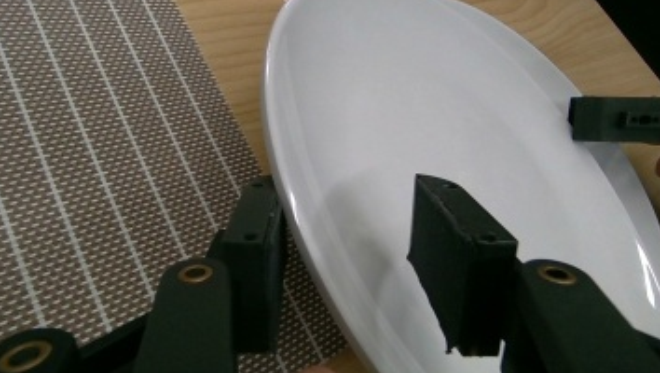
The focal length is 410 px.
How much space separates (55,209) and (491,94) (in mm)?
198

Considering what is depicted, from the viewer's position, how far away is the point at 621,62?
1.326 ft

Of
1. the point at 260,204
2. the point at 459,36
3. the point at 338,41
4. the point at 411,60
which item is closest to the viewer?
the point at 260,204

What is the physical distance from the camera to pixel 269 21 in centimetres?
18.5

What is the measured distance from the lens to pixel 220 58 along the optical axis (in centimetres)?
16.1

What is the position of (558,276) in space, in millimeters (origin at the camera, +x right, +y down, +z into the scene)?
(39, 16, 71)

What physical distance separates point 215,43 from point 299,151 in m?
0.089

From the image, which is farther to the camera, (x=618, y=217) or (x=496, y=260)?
(x=618, y=217)

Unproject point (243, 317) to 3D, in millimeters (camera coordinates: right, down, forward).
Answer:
(-16, 24, 75)

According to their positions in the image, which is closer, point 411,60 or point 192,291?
point 192,291

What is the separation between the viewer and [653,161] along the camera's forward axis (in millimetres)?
329

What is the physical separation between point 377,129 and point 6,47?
0.125m

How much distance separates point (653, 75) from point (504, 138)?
13.71 inches

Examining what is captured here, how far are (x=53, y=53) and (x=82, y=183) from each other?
0.048 meters

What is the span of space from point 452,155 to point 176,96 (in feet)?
0.383

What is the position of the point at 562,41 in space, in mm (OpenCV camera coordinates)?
(198, -124, 350)

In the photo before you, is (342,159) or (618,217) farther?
(618,217)

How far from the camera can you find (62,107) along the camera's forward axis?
122 mm

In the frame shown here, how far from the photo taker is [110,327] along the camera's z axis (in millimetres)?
104

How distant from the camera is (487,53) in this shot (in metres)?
0.212

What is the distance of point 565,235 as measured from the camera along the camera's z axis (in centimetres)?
20.1

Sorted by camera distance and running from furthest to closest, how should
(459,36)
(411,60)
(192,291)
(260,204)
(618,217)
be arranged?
(618,217) → (459,36) → (411,60) → (260,204) → (192,291)

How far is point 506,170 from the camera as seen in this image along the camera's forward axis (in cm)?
19.8
